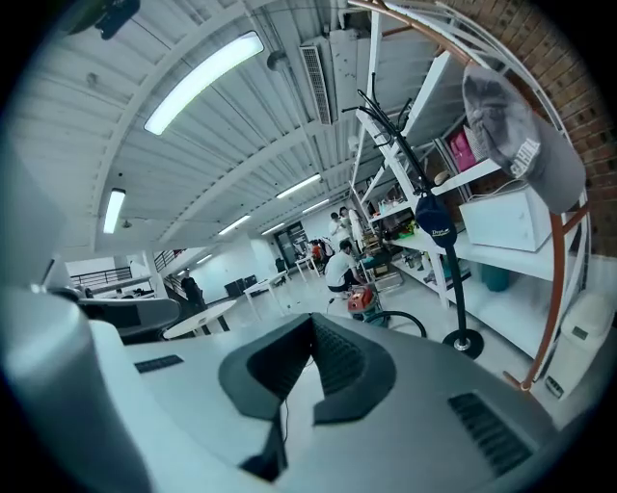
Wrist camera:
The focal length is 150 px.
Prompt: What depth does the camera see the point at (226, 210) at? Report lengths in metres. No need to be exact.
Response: About 3.8 meters

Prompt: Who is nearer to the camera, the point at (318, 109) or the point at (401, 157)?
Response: The point at (401, 157)

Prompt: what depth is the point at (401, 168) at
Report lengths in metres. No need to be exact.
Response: About 1.0 meters

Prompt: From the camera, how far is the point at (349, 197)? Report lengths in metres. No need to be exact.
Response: About 5.2 meters

